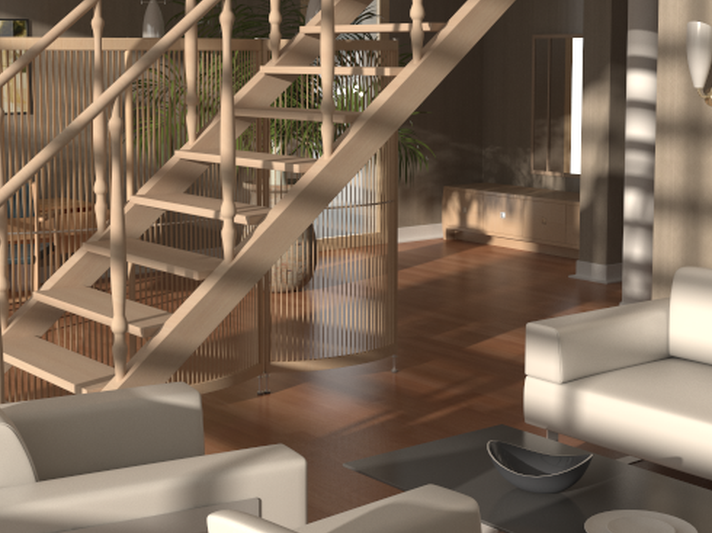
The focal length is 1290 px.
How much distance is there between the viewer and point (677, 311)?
5.07 meters

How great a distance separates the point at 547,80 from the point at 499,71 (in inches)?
22.9

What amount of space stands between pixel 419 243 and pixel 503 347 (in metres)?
3.84

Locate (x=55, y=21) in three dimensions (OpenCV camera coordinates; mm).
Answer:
(-2039, -1668, 8655)

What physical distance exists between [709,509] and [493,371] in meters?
2.81

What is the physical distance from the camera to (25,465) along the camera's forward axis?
3066 mm

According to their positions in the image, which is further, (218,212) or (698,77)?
(698,77)

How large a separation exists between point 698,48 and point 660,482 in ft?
6.92

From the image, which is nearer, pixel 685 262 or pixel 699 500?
pixel 699 500

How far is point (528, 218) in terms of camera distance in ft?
33.3

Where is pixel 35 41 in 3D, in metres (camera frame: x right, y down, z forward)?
(-1.27, -0.89, 5.04)

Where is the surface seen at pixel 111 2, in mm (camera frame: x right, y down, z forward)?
(-1710, -1846, 8893)

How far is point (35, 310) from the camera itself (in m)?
4.94

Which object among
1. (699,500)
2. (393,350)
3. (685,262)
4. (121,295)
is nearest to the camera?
(699,500)

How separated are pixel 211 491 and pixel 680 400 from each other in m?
1.99

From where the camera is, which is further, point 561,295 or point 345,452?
point 561,295

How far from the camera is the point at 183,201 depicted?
16.2 feet

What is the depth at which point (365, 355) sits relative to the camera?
6213 mm

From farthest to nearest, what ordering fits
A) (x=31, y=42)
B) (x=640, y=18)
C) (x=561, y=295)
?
(x=561, y=295) > (x=640, y=18) > (x=31, y=42)

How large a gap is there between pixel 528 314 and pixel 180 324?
13.0 ft

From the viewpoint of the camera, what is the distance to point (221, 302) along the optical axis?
14.3 feet

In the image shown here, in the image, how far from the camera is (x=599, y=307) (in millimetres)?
8082

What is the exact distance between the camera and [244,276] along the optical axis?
14.4 feet
